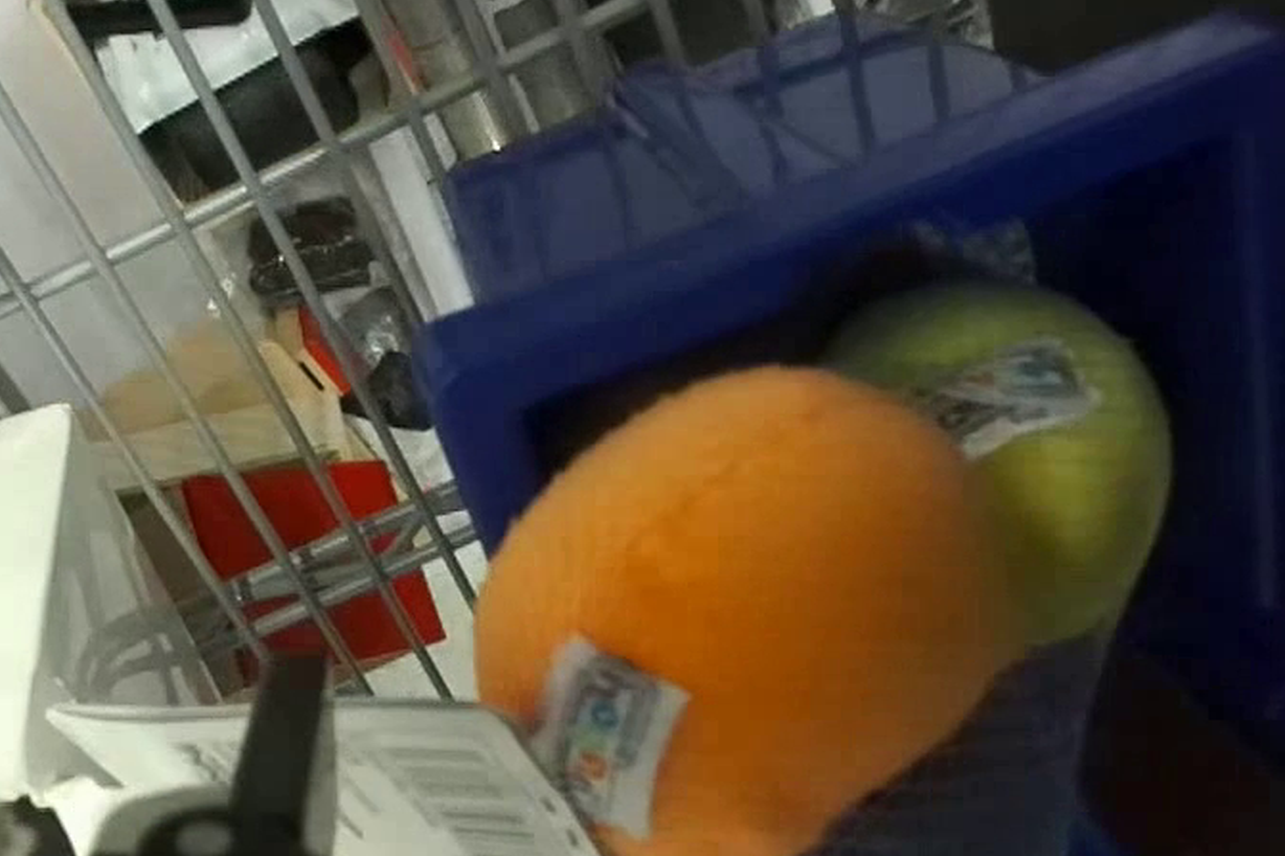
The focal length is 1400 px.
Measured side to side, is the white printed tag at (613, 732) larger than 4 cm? No
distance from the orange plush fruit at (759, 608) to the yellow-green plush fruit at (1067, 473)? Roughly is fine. Taking depth into account, the orange plush fruit at (759, 608) and the yellow-green plush fruit at (1067, 473) are 5 cm apart.
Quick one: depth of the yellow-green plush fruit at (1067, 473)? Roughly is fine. The distance from the camera to the yellow-green plush fruit at (1067, 473) is 19 cm.
